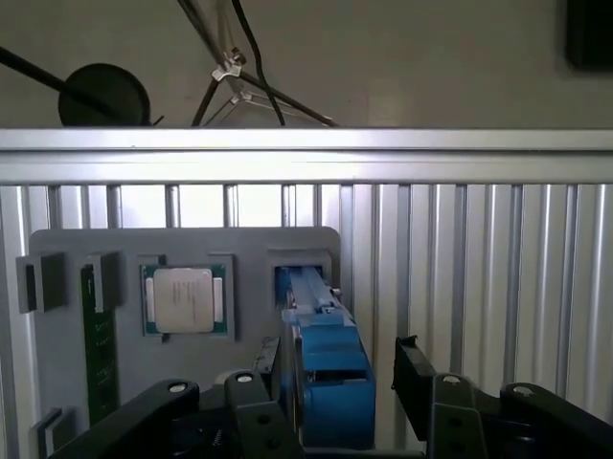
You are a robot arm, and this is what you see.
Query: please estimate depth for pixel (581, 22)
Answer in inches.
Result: Roughly 40.5 in
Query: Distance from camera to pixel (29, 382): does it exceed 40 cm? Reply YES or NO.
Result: NO
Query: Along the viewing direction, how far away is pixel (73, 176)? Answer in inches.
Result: Roughly 10.0 in
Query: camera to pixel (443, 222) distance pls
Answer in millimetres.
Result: Roughly 273 mm
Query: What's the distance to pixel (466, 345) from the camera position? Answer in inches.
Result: Roughly 10.9 in
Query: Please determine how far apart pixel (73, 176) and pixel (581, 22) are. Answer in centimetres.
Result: Roughly 131.3 cm
